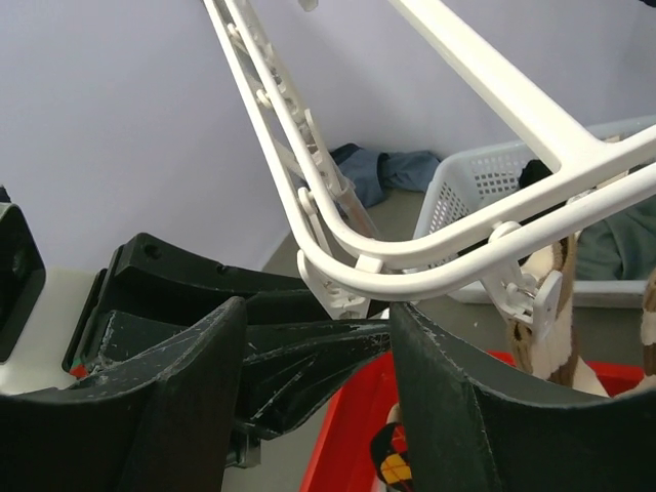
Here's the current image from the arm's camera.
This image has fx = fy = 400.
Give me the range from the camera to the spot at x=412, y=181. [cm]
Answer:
82
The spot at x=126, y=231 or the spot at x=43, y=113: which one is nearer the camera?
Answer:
spot at x=43, y=113
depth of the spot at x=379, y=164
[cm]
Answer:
86
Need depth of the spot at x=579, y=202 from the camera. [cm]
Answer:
12
